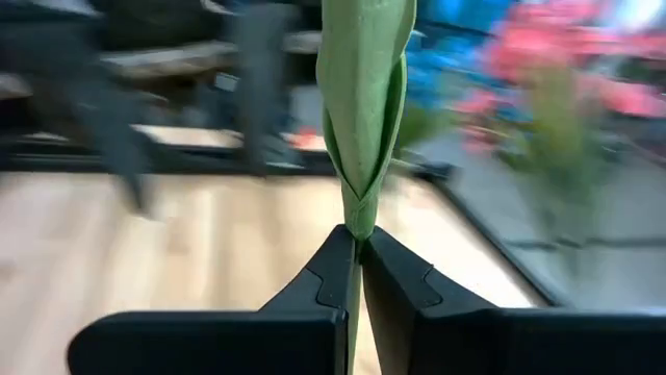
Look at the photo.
Question: How far back from the lens is the folded leaf at column 364, row 95 (cm)? No need to be exact. Just the number.
Answer: 9

Question: Which is nearest the camera out of pixel column 208, row 50 and pixel column 53, row 19?
Answer: pixel column 53, row 19

Question: Distance of pixel column 394, row 224 from the lens (cm)? No need to be exact. Just the number.
Answer: 56

Question: Tell me the distance from the camera to pixel column 434, row 261. (in cm) No need to be exact. Just the number.
Answer: 50

Question: Estimate depth: pixel column 236, row 195. (in cm) No need to be exact. Just the number.
Answer: 55

Question: Tell me the distance from the viewpoint to pixel column 429, row 240. (in cm) No need to be exact. Just the number.
Answer: 54

Question: Tell me how far into the scene pixel column 37, row 25 sits, measured from the camera. (in cm) No need to be exact. Just the number.
Answer: 13

